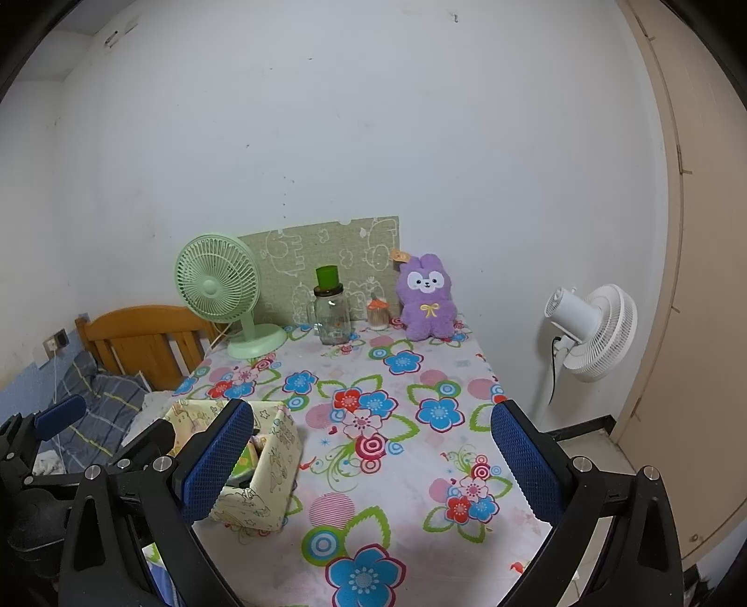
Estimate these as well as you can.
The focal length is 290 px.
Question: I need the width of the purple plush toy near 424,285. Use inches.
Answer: 4.7

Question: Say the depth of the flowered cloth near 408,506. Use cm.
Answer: 29.6

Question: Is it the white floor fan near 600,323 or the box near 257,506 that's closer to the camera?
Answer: box

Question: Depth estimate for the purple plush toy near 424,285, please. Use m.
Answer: 0.675

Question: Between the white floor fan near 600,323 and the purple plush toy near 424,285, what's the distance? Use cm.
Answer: 49.6

